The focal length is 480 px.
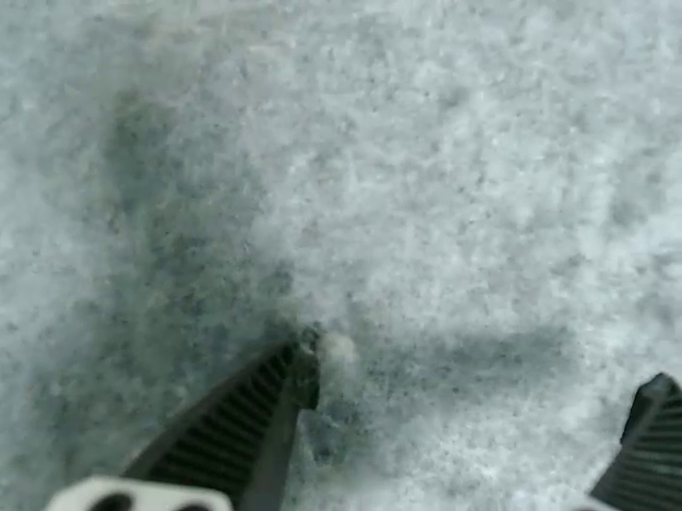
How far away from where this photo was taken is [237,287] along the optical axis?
135 mm

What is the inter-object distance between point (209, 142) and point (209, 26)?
3.8cm

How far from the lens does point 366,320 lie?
0.431 feet

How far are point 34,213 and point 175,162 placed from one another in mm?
45

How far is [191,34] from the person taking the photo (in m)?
0.149

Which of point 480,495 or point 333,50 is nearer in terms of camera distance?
point 480,495

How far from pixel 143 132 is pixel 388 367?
0.100m

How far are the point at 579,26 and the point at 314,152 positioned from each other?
0.280 feet

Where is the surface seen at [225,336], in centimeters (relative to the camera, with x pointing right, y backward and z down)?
(-3.5, -13.3, 2.2)

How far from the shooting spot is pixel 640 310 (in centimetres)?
12.7

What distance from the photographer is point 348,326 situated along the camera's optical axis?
0.432ft

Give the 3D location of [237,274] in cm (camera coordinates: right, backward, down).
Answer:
(-3.3, -13.6, 0.5)

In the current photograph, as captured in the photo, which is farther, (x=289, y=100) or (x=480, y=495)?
(x=289, y=100)

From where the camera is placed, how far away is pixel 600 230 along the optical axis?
0.131 m

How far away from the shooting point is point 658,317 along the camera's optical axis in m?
0.126

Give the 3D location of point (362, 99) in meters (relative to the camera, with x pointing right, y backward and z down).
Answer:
(0.003, -0.142, -0.046)

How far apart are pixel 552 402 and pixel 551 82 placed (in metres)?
0.089

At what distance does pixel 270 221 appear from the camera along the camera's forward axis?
138 millimetres

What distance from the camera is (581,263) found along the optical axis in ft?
0.426

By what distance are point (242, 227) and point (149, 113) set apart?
0.047 meters
